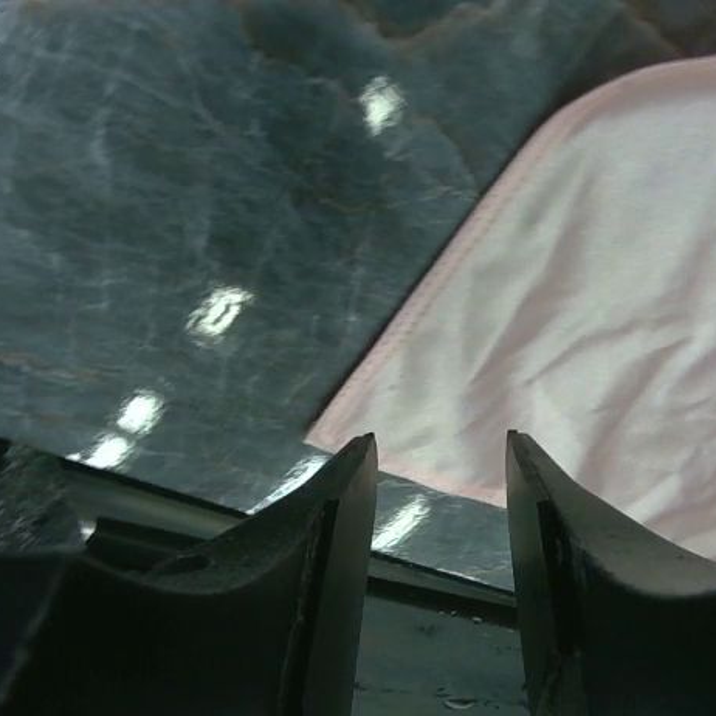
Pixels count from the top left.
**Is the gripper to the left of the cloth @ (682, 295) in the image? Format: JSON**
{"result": true}

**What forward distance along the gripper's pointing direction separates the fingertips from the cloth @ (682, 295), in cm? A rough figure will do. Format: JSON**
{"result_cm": 7}

